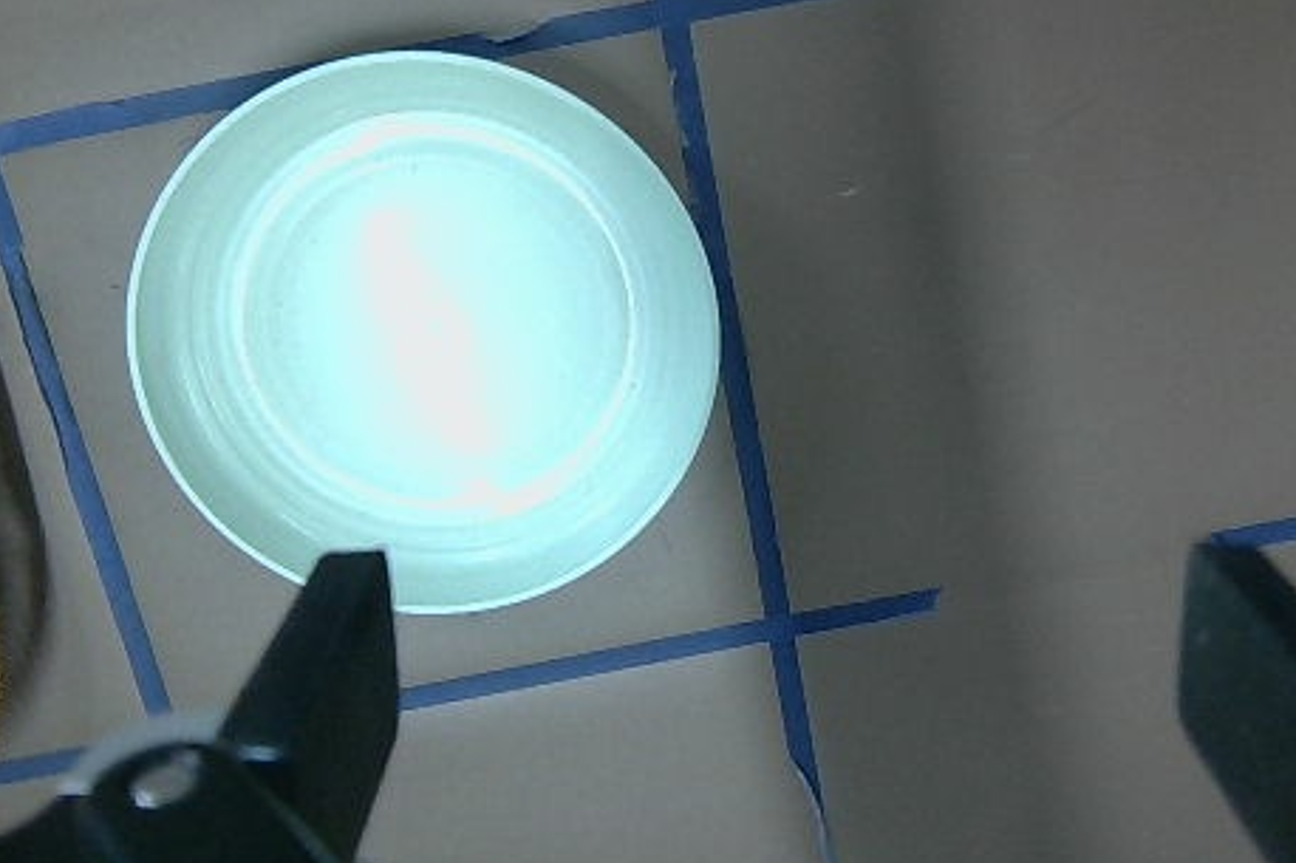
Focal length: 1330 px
> Depth reading at the plate at (425, 309)? Tell me briefly.
Approximately 46.0 cm.
> The plate at (425, 309) — how wide is it in reality? Tell me briefly.
Just about 19.7 cm.
